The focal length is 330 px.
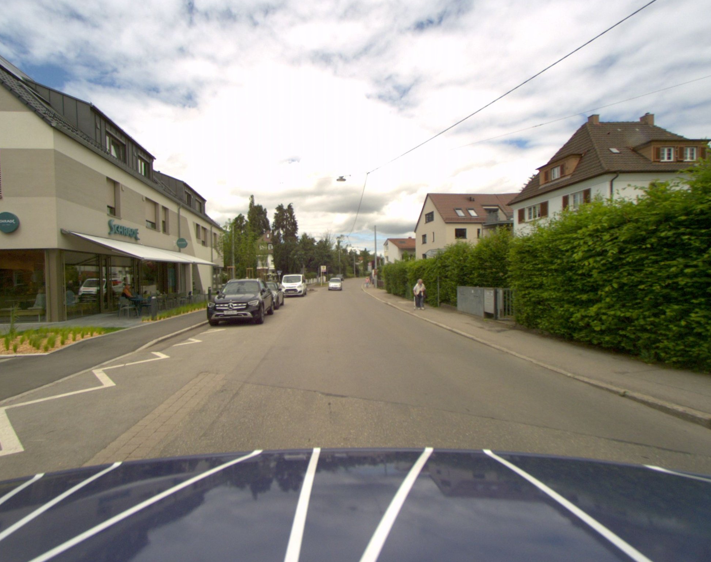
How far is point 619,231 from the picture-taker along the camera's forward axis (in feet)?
23.2

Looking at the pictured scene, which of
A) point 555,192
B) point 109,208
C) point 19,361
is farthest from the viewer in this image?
point 555,192

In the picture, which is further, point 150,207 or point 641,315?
point 150,207

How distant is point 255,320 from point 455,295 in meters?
8.93

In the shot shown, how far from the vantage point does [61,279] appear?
10899 millimetres

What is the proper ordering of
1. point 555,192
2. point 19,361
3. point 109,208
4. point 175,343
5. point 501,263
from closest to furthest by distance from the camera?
point 19,361 < point 175,343 < point 501,263 < point 109,208 < point 555,192

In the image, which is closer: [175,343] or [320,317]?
[175,343]

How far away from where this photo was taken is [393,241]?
3013 inches

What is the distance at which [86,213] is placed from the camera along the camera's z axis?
40.0 ft

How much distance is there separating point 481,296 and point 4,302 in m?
21.8

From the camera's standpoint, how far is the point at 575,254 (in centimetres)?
785

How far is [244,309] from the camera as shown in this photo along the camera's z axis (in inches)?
420

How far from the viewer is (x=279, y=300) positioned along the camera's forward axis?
17.0m

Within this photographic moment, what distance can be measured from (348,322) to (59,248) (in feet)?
35.3

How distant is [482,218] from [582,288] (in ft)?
130

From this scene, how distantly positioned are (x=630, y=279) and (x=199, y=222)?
28.2 m

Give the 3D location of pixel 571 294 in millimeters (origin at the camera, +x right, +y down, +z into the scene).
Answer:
(4889, 319, 8313)

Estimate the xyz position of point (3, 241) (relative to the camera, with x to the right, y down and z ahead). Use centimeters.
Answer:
(-1218, -137, 1008)

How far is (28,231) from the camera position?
10.2 metres

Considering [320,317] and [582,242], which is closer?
[582,242]

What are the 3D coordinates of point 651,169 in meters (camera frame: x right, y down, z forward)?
(18.57, -7.08, 23.65)

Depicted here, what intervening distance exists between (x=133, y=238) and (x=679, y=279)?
19.2 meters

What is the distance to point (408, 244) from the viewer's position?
74933 millimetres
